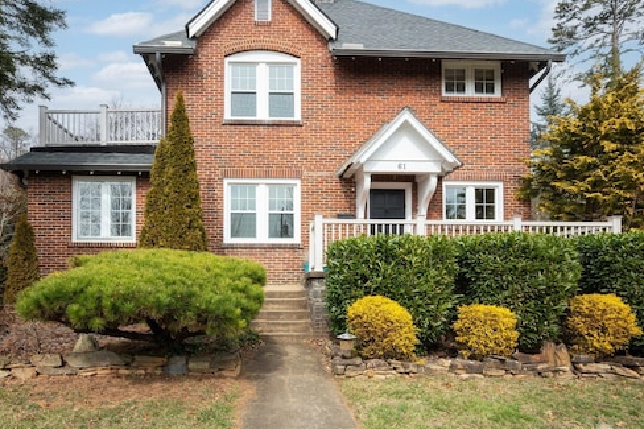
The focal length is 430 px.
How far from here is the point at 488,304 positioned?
6.89 meters

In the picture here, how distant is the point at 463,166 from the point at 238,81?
6263 mm

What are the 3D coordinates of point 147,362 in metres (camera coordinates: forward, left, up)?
(5.98, 2.49, -2.10)

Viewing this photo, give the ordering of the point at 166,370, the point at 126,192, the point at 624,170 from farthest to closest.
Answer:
1. the point at 126,192
2. the point at 624,170
3. the point at 166,370

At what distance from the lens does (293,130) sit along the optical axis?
36.2 ft

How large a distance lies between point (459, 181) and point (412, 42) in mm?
3839

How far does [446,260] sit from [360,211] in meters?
4.03

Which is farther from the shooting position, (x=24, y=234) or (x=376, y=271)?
(x=24, y=234)

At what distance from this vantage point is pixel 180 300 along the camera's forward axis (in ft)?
16.4

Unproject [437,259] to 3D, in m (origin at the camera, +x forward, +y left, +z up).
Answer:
(6.85, -1.83, -0.71)

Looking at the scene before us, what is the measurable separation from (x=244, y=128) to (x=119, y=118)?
3689mm

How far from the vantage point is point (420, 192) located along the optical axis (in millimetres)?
10904

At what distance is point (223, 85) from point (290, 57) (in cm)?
188

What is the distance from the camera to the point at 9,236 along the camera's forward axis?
20.0 m

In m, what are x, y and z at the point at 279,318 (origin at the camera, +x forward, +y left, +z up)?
(8.31, 0.84, -2.04)

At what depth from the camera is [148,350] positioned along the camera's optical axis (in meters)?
6.34

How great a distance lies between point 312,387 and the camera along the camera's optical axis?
5.67 m

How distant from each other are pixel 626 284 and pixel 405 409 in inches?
179

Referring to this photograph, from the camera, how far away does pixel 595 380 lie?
6384mm

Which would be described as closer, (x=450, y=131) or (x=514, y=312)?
(x=514, y=312)

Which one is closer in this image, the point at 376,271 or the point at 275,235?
the point at 376,271

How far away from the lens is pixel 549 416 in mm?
4942

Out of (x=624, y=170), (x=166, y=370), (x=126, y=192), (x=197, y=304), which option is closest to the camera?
(x=197, y=304)
